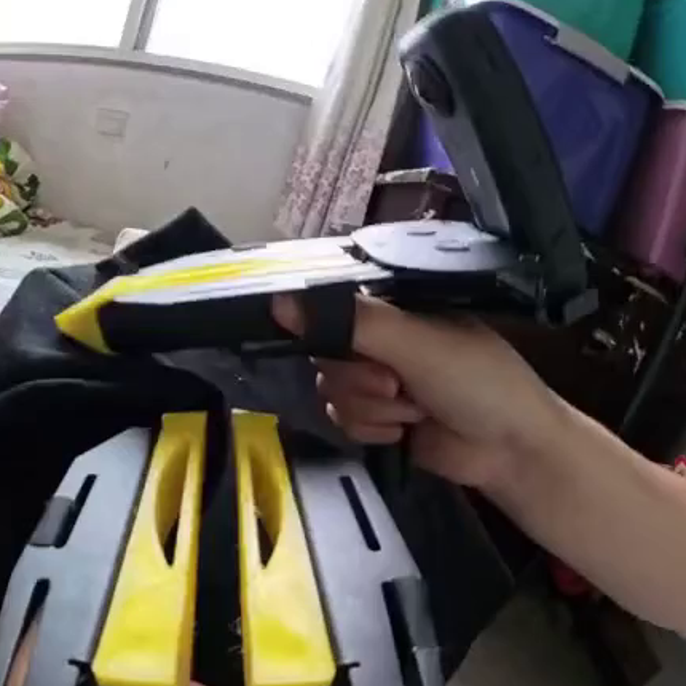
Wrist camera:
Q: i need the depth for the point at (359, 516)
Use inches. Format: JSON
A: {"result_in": 3.5}
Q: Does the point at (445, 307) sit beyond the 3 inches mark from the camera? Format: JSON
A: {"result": true}
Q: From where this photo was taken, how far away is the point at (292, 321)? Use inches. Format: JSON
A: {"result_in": 4.9}
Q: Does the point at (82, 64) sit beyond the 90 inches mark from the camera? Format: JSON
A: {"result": false}
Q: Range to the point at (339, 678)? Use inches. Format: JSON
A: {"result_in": 2.3}
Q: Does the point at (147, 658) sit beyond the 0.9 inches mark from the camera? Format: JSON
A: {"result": true}
